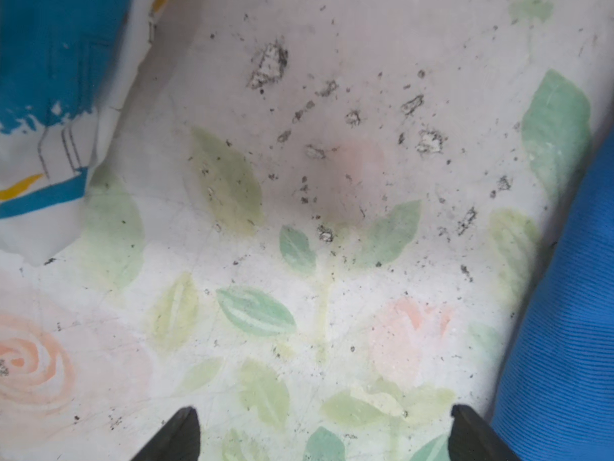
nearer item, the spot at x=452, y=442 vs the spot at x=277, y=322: the spot at x=452, y=442
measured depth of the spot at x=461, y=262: 15 cm
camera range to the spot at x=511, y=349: 16 cm
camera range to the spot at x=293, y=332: 16 cm
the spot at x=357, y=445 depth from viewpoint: 17 cm
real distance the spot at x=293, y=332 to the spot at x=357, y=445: 7 cm
